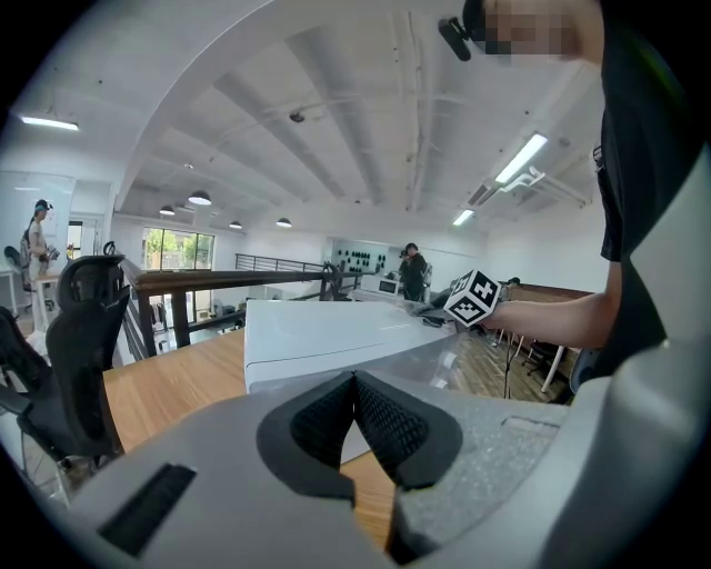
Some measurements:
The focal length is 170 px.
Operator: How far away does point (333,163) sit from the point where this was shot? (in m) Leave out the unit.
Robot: 3.741
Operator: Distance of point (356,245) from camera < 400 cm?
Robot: No.
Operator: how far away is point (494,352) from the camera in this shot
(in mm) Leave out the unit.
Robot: 2676
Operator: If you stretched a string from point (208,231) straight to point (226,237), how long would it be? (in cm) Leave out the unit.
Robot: 80.1
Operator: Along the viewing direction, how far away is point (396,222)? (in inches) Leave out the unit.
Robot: 216.2
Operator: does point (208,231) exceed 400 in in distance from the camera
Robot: No.
